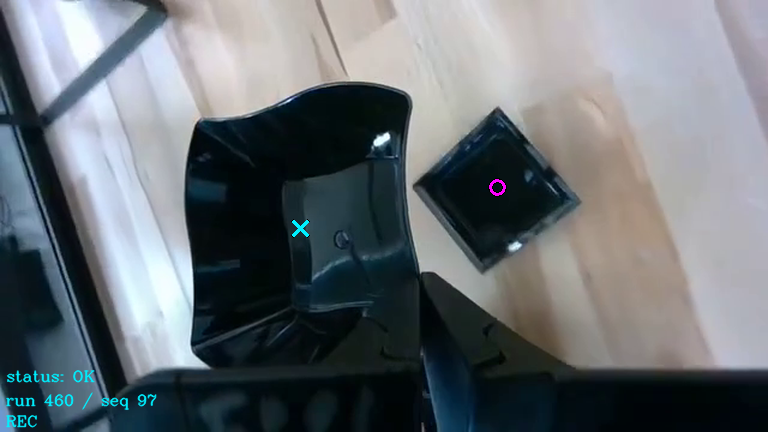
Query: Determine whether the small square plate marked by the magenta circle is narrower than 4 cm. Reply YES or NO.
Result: NO
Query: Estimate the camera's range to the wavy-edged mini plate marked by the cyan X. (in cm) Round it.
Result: 15 cm
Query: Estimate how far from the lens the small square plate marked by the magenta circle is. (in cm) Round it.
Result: 20 cm
